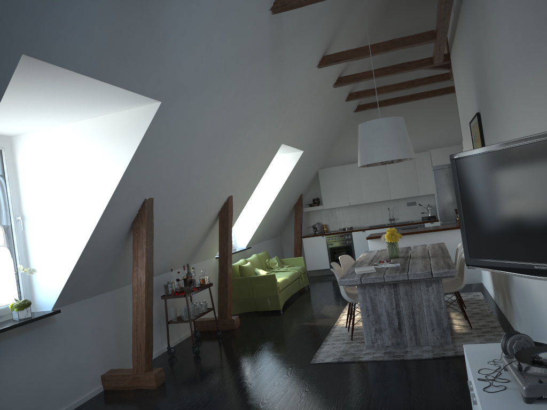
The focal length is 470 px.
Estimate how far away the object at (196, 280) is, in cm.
597.3
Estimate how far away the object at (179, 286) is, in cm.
571.7
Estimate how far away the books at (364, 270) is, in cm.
507.1
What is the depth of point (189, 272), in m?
6.116
